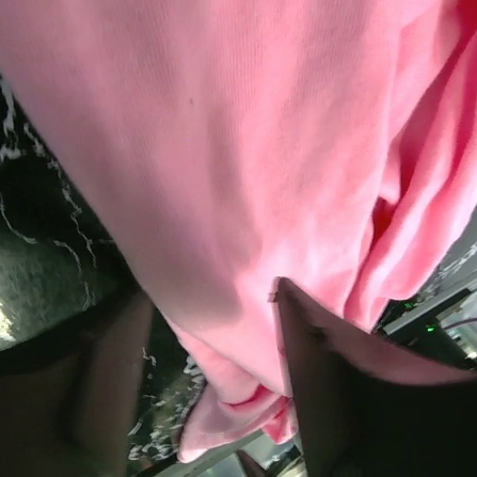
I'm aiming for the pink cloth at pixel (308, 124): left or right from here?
right

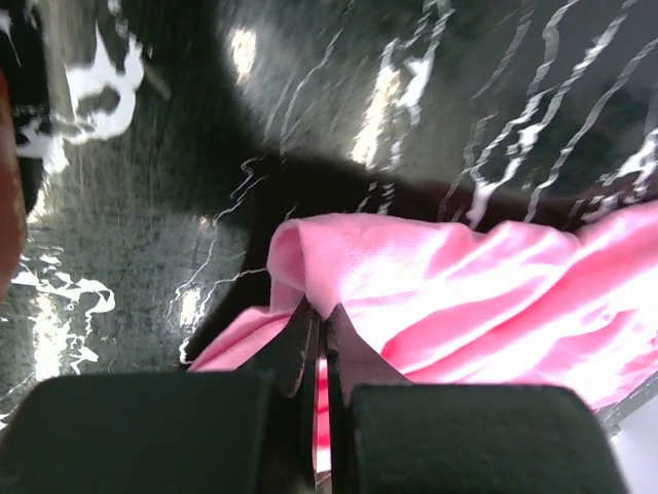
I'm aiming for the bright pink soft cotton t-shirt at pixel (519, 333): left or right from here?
right

